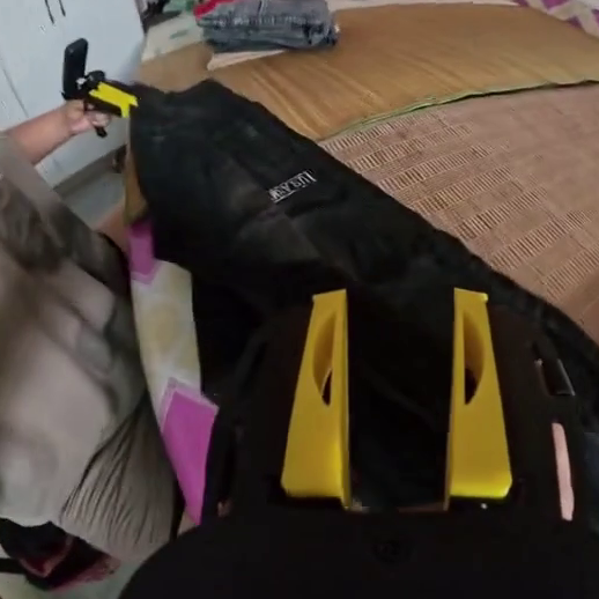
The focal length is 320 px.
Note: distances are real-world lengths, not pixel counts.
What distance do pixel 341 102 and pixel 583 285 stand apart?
612 millimetres

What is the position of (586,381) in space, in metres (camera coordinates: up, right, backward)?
(-0.097, 0.311, -0.257)

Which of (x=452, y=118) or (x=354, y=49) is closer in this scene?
(x=452, y=118)

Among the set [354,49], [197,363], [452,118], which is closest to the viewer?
[197,363]

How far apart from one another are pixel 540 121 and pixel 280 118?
1.945 ft

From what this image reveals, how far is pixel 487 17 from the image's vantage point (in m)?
0.983

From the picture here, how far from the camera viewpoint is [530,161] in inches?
18.53

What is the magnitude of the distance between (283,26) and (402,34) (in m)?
0.417

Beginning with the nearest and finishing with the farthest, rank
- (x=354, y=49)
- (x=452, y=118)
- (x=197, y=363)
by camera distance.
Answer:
(x=197, y=363) → (x=452, y=118) → (x=354, y=49)

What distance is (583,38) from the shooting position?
2.809 feet

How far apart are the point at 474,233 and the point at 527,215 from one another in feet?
0.357

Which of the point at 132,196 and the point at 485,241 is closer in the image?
the point at 485,241

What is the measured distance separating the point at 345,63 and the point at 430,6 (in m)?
0.960

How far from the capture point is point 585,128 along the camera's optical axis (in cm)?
50.4

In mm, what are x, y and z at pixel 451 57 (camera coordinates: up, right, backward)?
(734, 398, -736)

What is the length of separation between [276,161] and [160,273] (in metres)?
0.271

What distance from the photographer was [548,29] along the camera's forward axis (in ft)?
2.976

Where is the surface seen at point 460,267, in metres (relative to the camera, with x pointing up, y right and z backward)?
(0.041, 0.199, -0.370)

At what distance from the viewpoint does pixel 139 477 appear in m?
0.468

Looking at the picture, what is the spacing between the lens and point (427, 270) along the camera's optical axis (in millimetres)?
381

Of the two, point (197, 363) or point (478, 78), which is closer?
point (197, 363)

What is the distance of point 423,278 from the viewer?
0.374 meters

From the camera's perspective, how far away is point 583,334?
28.0 centimetres
